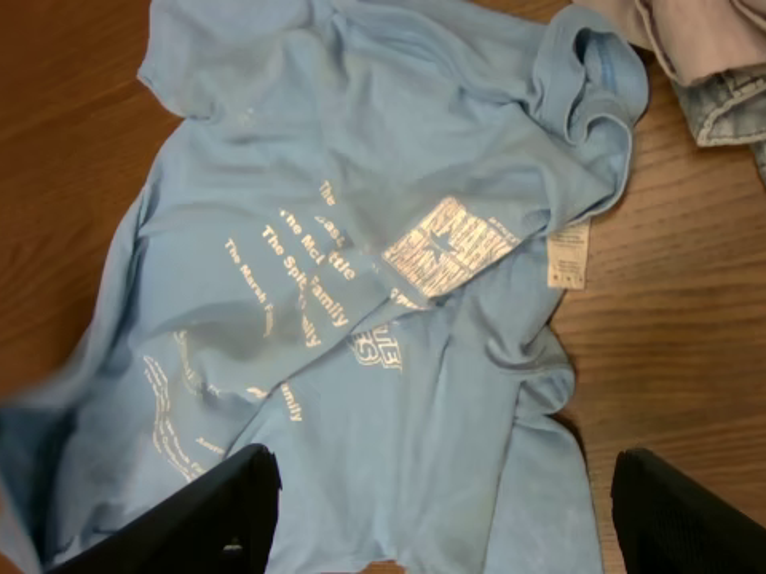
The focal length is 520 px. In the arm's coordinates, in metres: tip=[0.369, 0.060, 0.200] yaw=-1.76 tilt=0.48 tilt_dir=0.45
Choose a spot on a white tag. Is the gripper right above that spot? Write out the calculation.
White tag: pixel (570, 239)
Spot straight below the gripper: (553, 329)
Error right in the image ≈ 0.009 m
Error up in the image ≈ 0.051 m
Image right, in the arm's axes = (cos(yaw), sin(yaw)) = (cos(-1.76), sin(-1.76)) = (-0.188, -0.982)
Image up, in the arm's axes = (-sin(yaw), cos(yaw)) = (0.982, -0.188)
Move = error right × image right + error up × image up = 0.009 × (-0.188, -0.982) + 0.051 × (0.982, -0.188) = (0.048, -0.018) m
Target = tip + move = (0.369, 0.060) + (0.048, -0.018) = (0.417, 0.042) m
Length of the move = √(0.048² + (-0.018)²) = 0.051 m
Lined up (within 0.02 m)? 0.051 ≥ 0.02, so no
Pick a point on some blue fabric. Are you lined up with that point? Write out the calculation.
Blue fabric: pixel (404, 134)
Spot straight below the gripper: (553, 329)
Error right in the image ≈ -0.090 m
Error up in the image ≈ 0.115 m
Image right, in the arm's axes = (cos(yaw), sin(yaw)) = (cos(-1.76), sin(-1.76)) = (-0.188, -0.982)
Image up, in the arm's axes = (-sin(yaw), cos(yaw)) = (0.982, -0.188)
Move = error right × image right + error up × image up = -0.090 × (-0.188, -0.982) + 0.115 × (0.982, -0.188) = (0.130, 0.067) m
Target = tip + move = (0.369, 0.060) + (0.130, 0.067) = (0.499, 0.127) m
Length of the move = √(0.130² + 0.067²) = 0.146 m
Lined up (within 0.02 m)? 0.146 ≥ 0.02, so no
